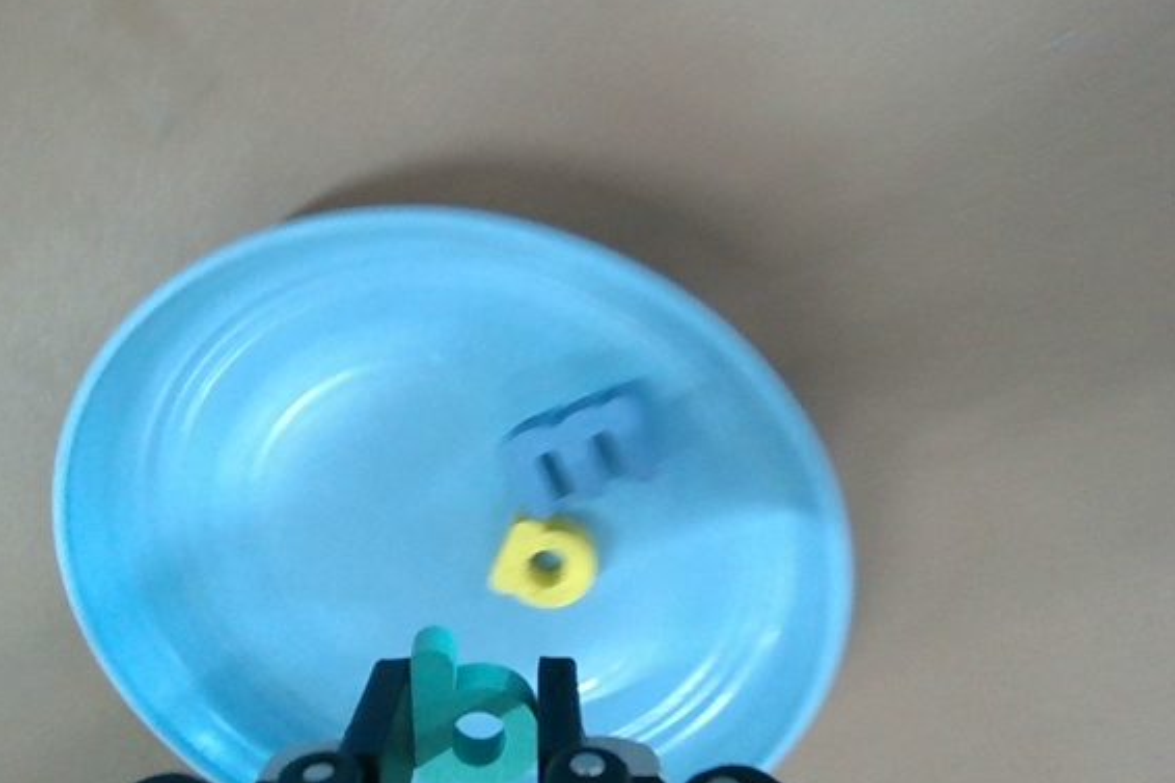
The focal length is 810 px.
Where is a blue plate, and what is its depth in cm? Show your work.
Position in the image: (285, 499)
Edges: (54, 505), (837, 490)
Span in the image = sqrt((837 - 54)**2 + (505 - 490)**2) = 783 px
Actual span ~ 18.8 cm
Depth = focal length * actual span / span in the image = 810 * 18.8 / 783 = 19.4 cm
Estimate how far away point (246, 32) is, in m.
0.173
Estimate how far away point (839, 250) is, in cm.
17.8
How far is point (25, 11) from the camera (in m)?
0.176
